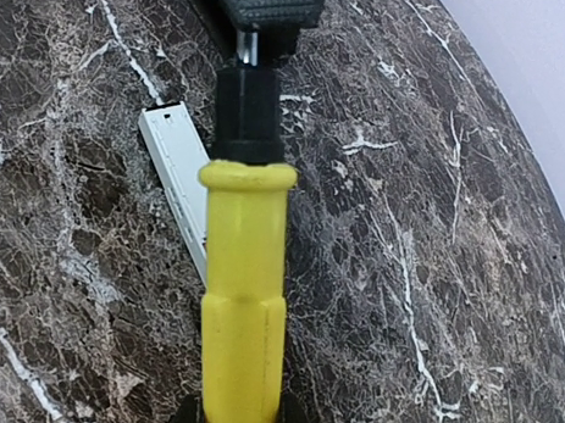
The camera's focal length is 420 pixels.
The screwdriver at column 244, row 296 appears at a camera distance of 7.6 cm.
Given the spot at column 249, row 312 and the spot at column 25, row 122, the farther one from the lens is the spot at column 25, row 122.
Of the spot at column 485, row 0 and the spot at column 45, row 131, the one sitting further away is the spot at column 485, row 0.
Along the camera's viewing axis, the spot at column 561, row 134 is 51.1 cm out.
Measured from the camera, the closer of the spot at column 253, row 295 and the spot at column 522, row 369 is the spot at column 253, row 295.
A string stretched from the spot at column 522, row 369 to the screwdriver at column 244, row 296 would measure 40.7 cm.
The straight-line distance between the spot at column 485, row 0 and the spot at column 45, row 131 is 63.0 cm.
